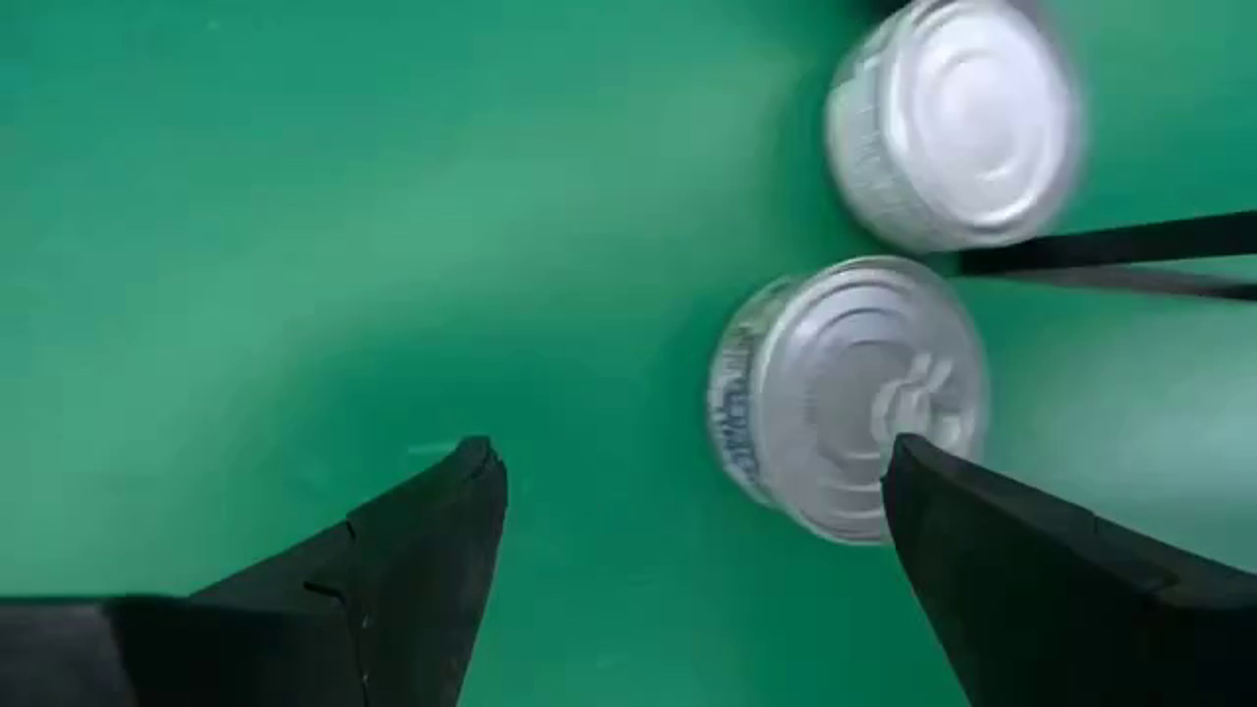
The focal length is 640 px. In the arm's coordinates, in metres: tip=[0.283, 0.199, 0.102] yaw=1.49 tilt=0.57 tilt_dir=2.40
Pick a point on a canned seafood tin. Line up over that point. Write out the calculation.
Canned seafood tin: pixel (953, 108)
Going straight down, the gripper lands at: (562, 448)
Gap right in the picture ≈ 0.118 m
Gap up in the picture ≈ 0.108 m
Picture right, in the arm's axes = (cos(yaw), sin(yaw)) = (cos(1.49), sin(1.49)) = (0.081, 0.997)
Picture up, in the arm's axes = (-sin(yaw), cos(yaw)) = (-0.997, 0.081)
Move = gap right × picture right + gap up × picture up = 0.118 × (0.081, 0.997) + 0.108 × (-0.997, 0.081) = (-0.098, 0.126) m
Target = tip + move = (0.283, 0.199) + (-0.098, 0.126) = (0.185, 0.325) m
Length of the move = √((-0.098)² + 0.126²) = 0.160 m
Lined up already (within 0.02 m)? 0.160 ≥ 0.02, so no
